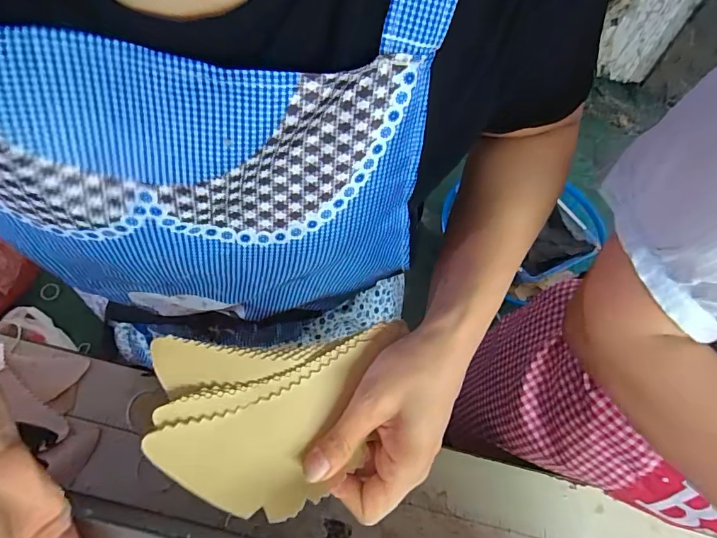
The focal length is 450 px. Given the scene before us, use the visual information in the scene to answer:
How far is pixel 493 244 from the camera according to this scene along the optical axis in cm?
31.2

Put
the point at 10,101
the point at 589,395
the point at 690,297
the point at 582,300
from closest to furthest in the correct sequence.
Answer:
1. the point at 10,101
2. the point at 690,297
3. the point at 582,300
4. the point at 589,395

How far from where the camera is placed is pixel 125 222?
8.23 inches

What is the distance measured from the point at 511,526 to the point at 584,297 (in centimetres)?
32.1

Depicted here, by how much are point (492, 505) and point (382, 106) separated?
0.47 metres

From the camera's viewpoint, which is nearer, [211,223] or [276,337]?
[211,223]

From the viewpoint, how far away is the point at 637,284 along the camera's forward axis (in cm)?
27.0

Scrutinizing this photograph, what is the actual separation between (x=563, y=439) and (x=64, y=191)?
453 mm

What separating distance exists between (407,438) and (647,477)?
270 millimetres

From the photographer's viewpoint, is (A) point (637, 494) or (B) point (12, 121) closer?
(B) point (12, 121)

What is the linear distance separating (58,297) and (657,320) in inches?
59.65

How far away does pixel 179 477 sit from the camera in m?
0.27

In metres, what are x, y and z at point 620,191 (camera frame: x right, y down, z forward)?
(0.176, -0.053, 0.296)

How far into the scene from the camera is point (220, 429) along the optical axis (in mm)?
281

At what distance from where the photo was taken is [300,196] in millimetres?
224

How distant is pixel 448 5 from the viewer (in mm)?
182

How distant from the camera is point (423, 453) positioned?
0.867 ft

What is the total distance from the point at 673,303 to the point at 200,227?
0.882 feet

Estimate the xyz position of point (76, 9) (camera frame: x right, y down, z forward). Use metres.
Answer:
(-0.104, -0.096, 0.164)

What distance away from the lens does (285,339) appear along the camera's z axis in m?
0.42

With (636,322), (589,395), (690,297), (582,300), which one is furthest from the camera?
(589,395)

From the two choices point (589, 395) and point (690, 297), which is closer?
point (690, 297)

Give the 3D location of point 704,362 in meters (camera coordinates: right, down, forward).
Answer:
(0.209, 0.056, 0.268)
